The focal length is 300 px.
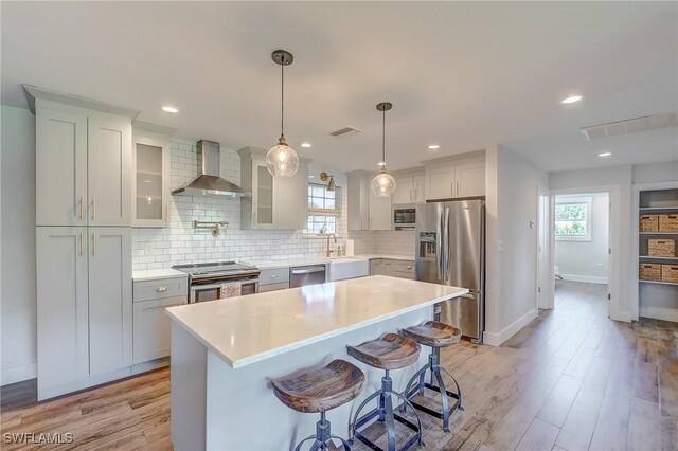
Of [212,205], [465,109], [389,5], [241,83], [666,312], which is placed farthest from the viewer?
[666,312]

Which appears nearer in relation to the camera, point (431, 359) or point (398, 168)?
point (431, 359)

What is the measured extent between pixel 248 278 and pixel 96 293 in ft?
4.51

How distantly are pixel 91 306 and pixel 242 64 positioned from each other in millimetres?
2422

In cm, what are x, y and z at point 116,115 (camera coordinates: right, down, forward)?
(-202, -99, 270)

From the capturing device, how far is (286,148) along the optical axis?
6.57 feet

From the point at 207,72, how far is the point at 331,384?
2.12 m

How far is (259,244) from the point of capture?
4.34 metres

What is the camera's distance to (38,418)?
221 cm

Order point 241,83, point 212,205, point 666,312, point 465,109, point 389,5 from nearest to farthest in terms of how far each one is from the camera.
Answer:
point 389,5, point 241,83, point 465,109, point 212,205, point 666,312

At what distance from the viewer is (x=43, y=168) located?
2.42 meters

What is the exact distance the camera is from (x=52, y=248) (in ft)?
8.03

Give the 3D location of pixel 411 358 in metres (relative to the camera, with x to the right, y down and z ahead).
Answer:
(0.44, 0.80, 1.81)

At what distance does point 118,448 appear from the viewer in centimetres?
193

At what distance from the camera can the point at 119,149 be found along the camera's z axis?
2.73 m

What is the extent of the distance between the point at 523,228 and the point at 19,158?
19.5 feet

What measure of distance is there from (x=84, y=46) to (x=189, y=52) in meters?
0.60

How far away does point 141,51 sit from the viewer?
5.95ft

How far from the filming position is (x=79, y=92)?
92.9 inches

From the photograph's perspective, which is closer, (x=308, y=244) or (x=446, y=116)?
(x=446, y=116)

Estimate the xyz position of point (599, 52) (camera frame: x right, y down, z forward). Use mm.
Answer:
(1542, -1027, 1771)

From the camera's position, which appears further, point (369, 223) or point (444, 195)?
point (369, 223)

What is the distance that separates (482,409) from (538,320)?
10.1ft
